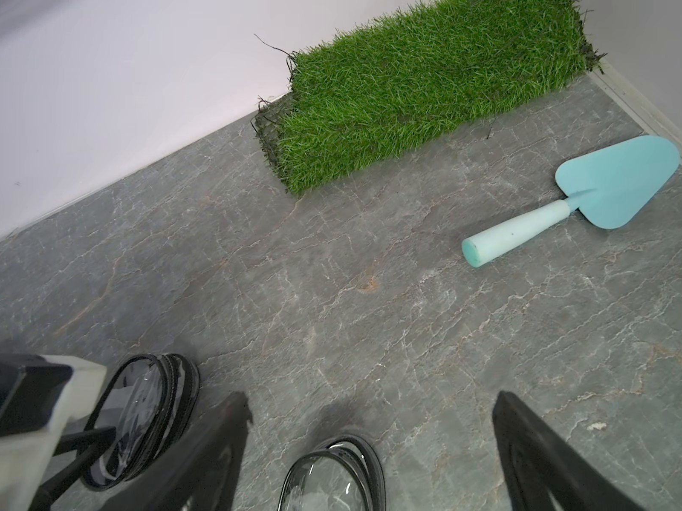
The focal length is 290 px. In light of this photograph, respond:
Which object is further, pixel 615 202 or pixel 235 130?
pixel 235 130

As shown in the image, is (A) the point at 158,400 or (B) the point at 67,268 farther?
(B) the point at 67,268

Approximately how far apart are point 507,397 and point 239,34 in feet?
1.409

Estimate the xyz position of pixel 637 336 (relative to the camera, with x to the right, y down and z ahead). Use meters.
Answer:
(0.235, 0.060, 0.206)

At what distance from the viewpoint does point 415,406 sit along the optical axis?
0.241 meters

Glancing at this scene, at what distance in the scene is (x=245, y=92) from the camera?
406mm

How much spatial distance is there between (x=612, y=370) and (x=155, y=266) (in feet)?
1.587

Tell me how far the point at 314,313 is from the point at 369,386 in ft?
0.279

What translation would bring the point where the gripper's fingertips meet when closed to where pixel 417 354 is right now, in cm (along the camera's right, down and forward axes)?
(6.0, 3.4, 15.8)

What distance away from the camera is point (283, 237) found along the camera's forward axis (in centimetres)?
34.1

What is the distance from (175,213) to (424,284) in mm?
342

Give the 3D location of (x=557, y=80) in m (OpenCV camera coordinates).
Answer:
(0.233, -0.175, 0.281)

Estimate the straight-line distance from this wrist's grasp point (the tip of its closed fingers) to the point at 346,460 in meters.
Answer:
0.148

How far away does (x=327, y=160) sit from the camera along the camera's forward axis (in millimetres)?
313

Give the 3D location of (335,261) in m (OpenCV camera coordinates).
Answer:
(-0.004, 0.006, 0.310)

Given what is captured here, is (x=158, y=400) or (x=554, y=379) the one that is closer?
(x=554, y=379)

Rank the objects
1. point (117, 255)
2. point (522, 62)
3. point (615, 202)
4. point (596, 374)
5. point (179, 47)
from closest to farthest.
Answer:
point (596, 374) < point (615, 202) < point (522, 62) < point (179, 47) < point (117, 255)

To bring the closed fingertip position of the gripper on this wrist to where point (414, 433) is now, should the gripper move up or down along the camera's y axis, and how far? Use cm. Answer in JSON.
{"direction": "down", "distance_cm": 8.9}

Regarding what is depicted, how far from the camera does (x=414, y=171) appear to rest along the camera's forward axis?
1.034 ft

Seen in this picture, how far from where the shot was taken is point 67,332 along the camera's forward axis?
15.49 inches

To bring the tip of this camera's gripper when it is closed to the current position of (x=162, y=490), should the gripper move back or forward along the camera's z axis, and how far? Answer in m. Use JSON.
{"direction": "back", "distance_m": 0.028}

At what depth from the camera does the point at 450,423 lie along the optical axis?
229 mm

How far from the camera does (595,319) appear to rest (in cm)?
21.8

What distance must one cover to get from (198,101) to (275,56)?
12.0 cm

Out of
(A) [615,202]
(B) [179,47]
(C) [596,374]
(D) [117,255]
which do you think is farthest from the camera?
(D) [117,255]

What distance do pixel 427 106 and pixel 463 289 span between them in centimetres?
18.1

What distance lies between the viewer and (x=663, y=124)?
0.249 meters
